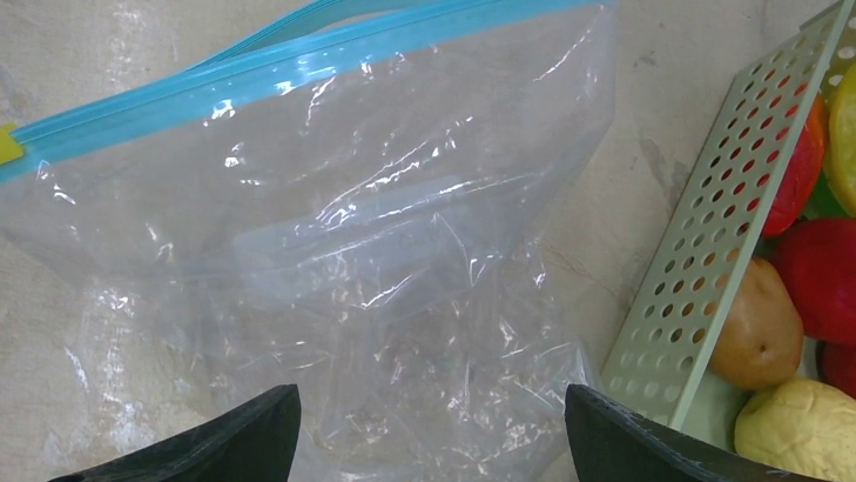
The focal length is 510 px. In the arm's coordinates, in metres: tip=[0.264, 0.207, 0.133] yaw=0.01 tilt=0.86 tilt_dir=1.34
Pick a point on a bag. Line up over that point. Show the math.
Bag: at (429, 134)
Spot straight below the gripper: (370, 356)
Offset right in the image ≈ 0.008 m
Offset up in the image ≈ 0.088 m
Image right, in the arm's axes = (cos(yaw), sin(yaw)) = (cos(0.01), sin(0.01)) = (1.000, 0.010)
Image up, in the arm's axes = (-sin(yaw), cos(yaw)) = (-0.010, 1.000)
Move = offset right * image right + offset up * image up = 0.008 * (1.000, 0.010) + 0.088 * (-0.010, 1.000) = (0.007, 0.088) m
Target = tip + move = (0.264, 0.207) + (0.007, 0.088) = (0.271, 0.295) m
Length of the move = sqrt(0.007^2 + 0.088^2) = 0.088 m
Already lined up (within 0.02 m)? 0.088 >= 0.02, so no
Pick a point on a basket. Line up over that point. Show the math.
Basket: at (656, 379)
Spot straight below the gripper: (370, 356)
Offset right in the image ≈ 0.130 m
Offset up in the image ≈ -0.010 m
Image right, in the arm's axes = (cos(yaw), sin(yaw)) = (cos(0.01), sin(0.01)) = (1.000, 0.010)
Image up, in the arm's axes = (-sin(yaw), cos(yaw)) = (-0.010, 1.000)
Move = offset right * image right + offset up * image up = 0.130 * (1.000, 0.010) + (-0.010) * (-0.010, 1.000) = (0.130, -0.009) m
Target = tip + move = (0.264, 0.207) + (0.130, -0.009) = (0.394, 0.198) m
Length of the move = sqrt(0.130^2 + (-0.009)^2) = 0.130 m
Already lined up (within 0.02 m)? 0.130 >= 0.02, so no
